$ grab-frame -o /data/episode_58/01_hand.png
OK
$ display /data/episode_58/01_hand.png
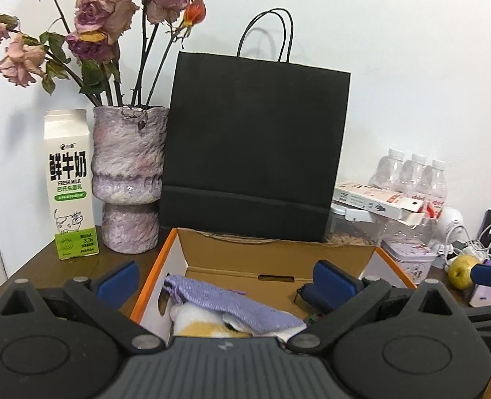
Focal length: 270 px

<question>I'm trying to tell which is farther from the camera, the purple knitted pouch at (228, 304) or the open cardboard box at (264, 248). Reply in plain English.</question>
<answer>Probably the open cardboard box.</answer>
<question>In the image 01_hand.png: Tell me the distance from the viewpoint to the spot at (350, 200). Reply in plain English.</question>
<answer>Looks like 42.0 centimetres.</answer>
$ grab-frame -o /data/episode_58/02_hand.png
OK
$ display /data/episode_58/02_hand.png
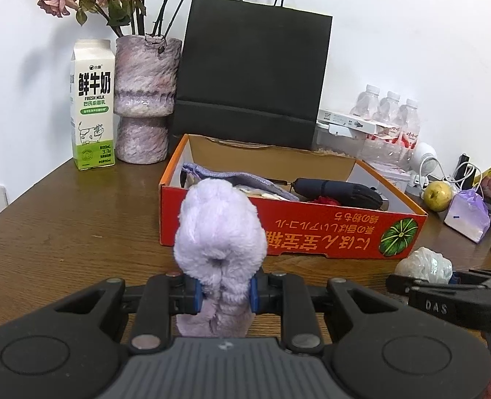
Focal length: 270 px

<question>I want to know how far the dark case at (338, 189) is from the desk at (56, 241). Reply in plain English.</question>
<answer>Estimated: 36.1 centimetres.</answer>
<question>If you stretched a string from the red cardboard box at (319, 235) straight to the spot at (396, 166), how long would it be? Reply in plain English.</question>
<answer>Around 39.3 centimetres, point to point.</answer>
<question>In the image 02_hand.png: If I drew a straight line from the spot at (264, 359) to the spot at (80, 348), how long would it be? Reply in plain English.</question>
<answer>4.3 centimetres</answer>
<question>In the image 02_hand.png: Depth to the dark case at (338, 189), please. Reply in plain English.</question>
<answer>Around 36.1 centimetres.</answer>
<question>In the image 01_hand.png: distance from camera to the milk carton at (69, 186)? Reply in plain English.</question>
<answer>Roughly 34.2 centimetres.</answer>
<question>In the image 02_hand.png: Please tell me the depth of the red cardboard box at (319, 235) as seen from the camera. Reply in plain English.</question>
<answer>Close to 29.1 centimetres.</answer>
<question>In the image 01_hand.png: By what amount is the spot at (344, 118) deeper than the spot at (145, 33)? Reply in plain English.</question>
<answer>7.4 centimetres more distance.</answer>
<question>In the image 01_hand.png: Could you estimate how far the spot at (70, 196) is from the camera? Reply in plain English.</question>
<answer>34.8 centimetres.</answer>
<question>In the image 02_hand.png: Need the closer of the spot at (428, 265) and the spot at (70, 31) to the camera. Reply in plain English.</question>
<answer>The spot at (428, 265) is in front.</answer>
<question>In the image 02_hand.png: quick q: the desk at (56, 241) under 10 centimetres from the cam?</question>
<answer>no</answer>
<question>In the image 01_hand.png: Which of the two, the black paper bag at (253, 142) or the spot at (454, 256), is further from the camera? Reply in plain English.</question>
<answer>the spot at (454, 256)</answer>
